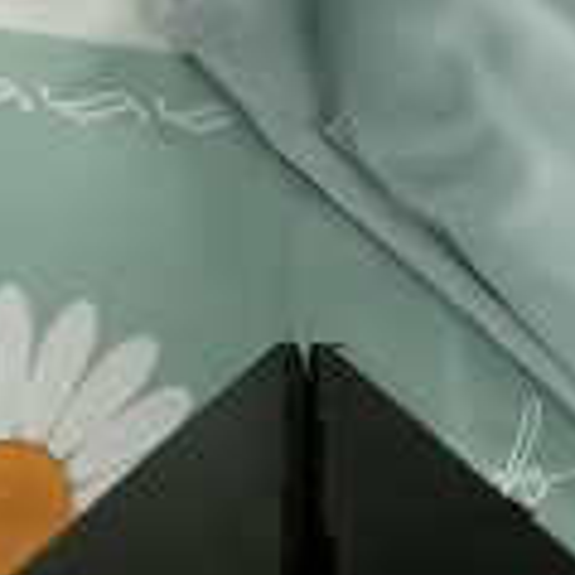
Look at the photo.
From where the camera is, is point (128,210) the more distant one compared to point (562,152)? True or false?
False.
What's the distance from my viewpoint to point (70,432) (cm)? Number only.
32.9
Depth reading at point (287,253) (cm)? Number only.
36.3
